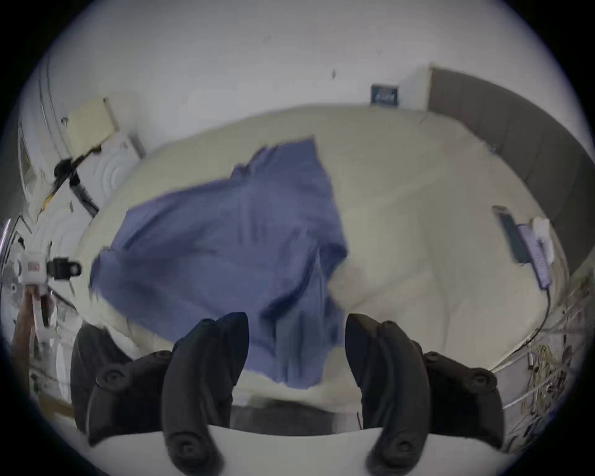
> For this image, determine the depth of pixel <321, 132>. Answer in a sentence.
The camera sees pixel <321, 132> at a depth of 22.7 in.
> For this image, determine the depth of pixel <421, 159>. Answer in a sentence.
The camera sees pixel <421, 159> at a depth of 14.7 in.
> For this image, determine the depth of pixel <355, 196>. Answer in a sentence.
The camera sees pixel <355, 196> at a depth of 12.5 in.
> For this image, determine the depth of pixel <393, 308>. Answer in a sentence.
The camera sees pixel <393, 308> at a depth of 7.4 in.
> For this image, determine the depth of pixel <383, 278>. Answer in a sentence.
The camera sees pixel <383, 278> at a depth of 8.5 in.
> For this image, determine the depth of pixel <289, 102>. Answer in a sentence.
The camera sees pixel <289, 102> at a depth of 33.8 in.
